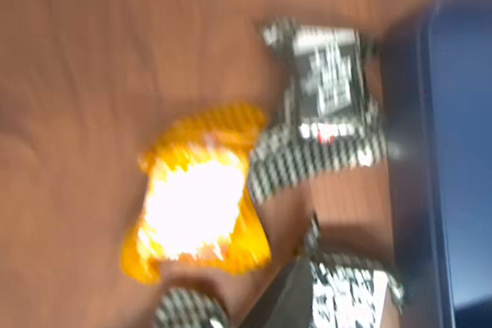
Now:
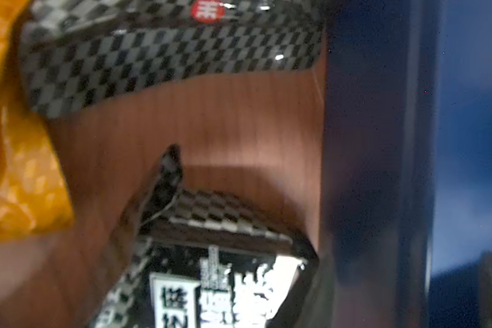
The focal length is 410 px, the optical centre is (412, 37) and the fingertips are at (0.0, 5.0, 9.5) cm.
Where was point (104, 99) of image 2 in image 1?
[280, 191]
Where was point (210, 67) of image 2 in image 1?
[327, 169]
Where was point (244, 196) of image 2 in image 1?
[352, 240]
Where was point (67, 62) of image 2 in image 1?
[265, 174]
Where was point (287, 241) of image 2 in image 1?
[379, 265]
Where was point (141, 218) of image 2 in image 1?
[301, 256]
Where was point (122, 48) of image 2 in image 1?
[287, 164]
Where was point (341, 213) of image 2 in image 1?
[403, 250]
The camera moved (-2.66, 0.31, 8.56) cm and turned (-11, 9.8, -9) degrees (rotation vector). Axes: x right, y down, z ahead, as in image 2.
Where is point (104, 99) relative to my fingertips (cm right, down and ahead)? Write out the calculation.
Match in image 1: (280, 191)
Lens distortion: small
Without the rotation = (280, 191) rotated by (11, -9.8, 9) degrees = (188, 86)
Disparity in x = 188 − 104 = 84 px
Pixels from centre = 188 − 412 = -224 px
Depth = (focal length × move right − pixels from centre × move ahead) ÷ disparity = (410 × (-2.66) − (-224) × 8.56) ÷ 84 = (-1090.6 − (-1917.44)) ÷ 84 = 826.84 ÷ 84 = 9.8 cm
Right of the camera = (x − centre x) × depth ÷ focal length = (104 − 412) × 9.8 ÷ 410 = -7.4 cm
Down from the camera = (y − centre y) × depth ÷ focal length = (99 − 37) × 9.8 ÷ 410 = 1.5 cm
From the fingertips = (right, down, depth) − fingertips = (-7.4, 1.5, 9.8) − (0.0, 5.0, 9.5) = (-7.4, -3.5, 0.3) cm
Between the fingers? no
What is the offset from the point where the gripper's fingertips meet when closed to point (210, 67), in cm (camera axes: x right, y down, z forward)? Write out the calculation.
Match in image 1: (327, 169)
Lens distortion: small
Without the rotation = (327, 169) rotated by (11, -9.8, 9) degrees = (241, 71)
Disparity in x = 241 − 210 = 31 px
Pixels from centre = 241 − 412 = -171 px
Depth = (focal length × move right − pixels from centre × move ahead) ÷ disparity = (410 × (-2.66) − (-171) × 8.56) ÷ 31 = (-1090.6 − (-1463.76)) ÷ 31 = 373.16 ÷ 31 = 12.0 cm
Right of the camera = (x − centre x) × depth ÷ focal length = (210 − 412) × 12.0 ÷ 410 = -5.9 cm
Down from the camera = (y − centre y) × depth ÷ focal length = (67 − 37) × 12.0 ÷ 410 = 0.9 cm
From the fingertips = (right, down, depth) − fingertips = (-5.9, 0.9, 12.0) − (0.0, 5.0, 9.5) = (-5.9, -4.1, 2.5) cm
Between the fingers? no
